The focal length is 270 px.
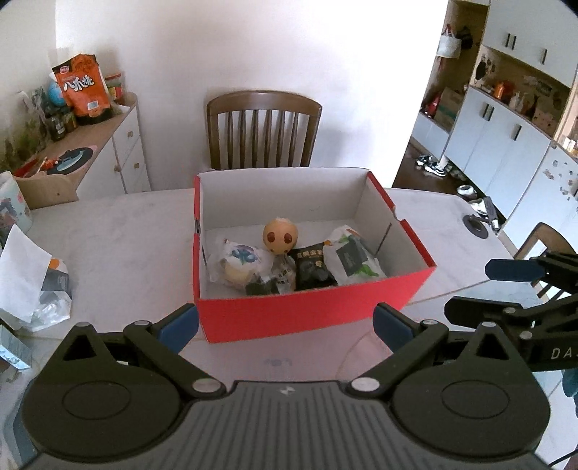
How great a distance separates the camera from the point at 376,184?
16.08 inches

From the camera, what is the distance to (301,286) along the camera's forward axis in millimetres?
344

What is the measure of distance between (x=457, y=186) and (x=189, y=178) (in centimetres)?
239.4

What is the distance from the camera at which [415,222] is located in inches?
20.59

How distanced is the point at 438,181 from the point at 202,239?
257.1 centimetres

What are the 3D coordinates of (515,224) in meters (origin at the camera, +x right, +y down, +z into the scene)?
(1.836, -0.135, 1.591)

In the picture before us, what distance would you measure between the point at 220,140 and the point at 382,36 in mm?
824

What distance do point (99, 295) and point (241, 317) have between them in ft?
0.776

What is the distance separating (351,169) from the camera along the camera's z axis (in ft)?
1.361

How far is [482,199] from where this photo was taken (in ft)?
6.307

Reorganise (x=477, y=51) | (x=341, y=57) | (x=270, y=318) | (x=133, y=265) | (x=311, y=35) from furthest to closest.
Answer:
1. (x=477, y=51)
2. (x=341, y=57)
3. (x=311, y=35)
4. (x=133, y=265)
5. (x=270, y=318)

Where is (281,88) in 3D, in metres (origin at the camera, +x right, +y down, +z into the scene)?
(-0.018, -0.612, 0.961)

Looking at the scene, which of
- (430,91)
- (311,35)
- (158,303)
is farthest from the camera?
(430,91)

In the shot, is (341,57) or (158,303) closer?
(158,303)

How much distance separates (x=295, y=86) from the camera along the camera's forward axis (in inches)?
37.99

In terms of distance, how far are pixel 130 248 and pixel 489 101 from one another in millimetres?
2608

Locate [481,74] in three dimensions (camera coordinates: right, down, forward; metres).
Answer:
(1.792, -1.534, 1.637)

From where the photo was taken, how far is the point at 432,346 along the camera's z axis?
7.3 centimetres

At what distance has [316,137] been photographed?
1162 millimetres

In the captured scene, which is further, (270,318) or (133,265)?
(133,265)

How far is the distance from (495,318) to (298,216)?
0.377 meters

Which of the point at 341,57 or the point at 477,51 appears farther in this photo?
the point at 477,51

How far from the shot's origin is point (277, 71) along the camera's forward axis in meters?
0.903
